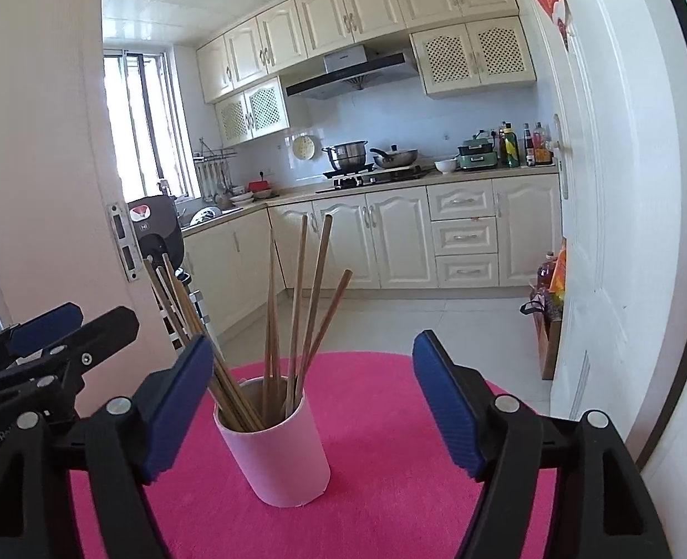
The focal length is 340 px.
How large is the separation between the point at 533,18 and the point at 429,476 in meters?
1.073

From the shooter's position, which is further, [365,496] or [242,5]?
[242,5]

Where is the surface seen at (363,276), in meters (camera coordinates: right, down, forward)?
(0.137, -0.023, 2.349)

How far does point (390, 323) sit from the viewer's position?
6.548ft

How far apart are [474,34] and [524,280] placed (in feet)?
5.056

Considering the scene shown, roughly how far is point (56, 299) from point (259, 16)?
101.32 inches

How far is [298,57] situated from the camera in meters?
2.030

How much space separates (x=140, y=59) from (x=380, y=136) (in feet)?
6.686

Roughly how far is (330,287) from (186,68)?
7.145 ft

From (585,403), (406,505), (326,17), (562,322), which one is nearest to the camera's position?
(406,505)

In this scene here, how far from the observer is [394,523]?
0.239 metres

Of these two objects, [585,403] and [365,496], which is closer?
[365,496]

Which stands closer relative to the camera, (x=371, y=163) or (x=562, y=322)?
(x=562, y=322)

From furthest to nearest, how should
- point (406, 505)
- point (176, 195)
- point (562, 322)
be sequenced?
point (176, 195) → point (562, 322) → point (406, 505)

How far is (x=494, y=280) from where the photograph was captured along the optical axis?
1.968m

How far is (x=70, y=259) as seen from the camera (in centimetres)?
41.2

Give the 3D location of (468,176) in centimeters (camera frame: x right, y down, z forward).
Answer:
(72.5, -57.1, 180.4)

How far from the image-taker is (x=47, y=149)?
35.4cm

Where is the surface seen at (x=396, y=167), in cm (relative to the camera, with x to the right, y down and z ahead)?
(35.8, -72.3, 215.0)

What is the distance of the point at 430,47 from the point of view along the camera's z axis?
175.2 cm

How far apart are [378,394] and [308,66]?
2419 mm

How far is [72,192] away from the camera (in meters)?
0.407

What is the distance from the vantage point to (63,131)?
373 mm
